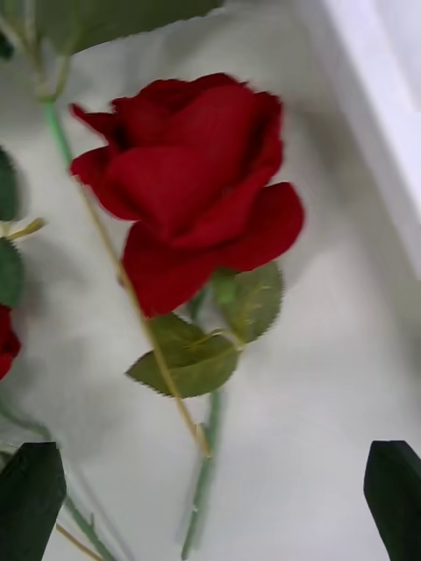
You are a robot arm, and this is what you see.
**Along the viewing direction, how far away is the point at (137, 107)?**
5.3in

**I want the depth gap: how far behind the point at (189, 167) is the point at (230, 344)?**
2.4in

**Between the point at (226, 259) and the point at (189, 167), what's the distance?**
1.7in

